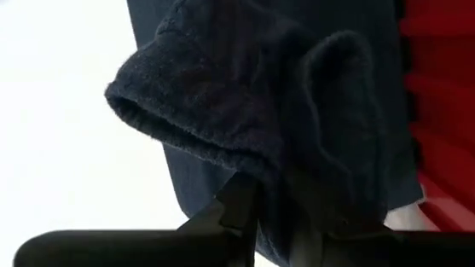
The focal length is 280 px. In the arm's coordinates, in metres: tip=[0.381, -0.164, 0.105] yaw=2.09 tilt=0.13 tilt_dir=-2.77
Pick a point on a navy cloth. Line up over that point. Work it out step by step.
Navy cloth: pixel (277, 177)
Spot straight below the gripper: (250, 119)
Offset right in the picture ≈ 0.002 m
Offset up in the picture ≈ 0.005 m (measured in the arm's xy plane; from this camera angle, the point appears below the landing spot)
Picture right, in the arm's axes = (cos(yaw), sin(yaw)) = (cos(2.09), sin(2.09)) = (-0.496, 0.868)
Picture up, in the arm's axes = (-sin(yaw), cos(yaw)) = (-0.868, -0.496)
Move = offset right × picture right + offset up × picture up = 0.002 × (-0.496, 0.868) + 0.005 × (-0.868, -0.496) = (-0.005, -0.001) m
New position = tip + move = (0.381, -0.164) + (-0.005, -0.001) = (0.376, -0.165) m
Distance to move = √((-0.005)² + (-0.001)²) = 0.005 m
Already lined up (within 0.02 m)? 0.005 < 0.02, so yes
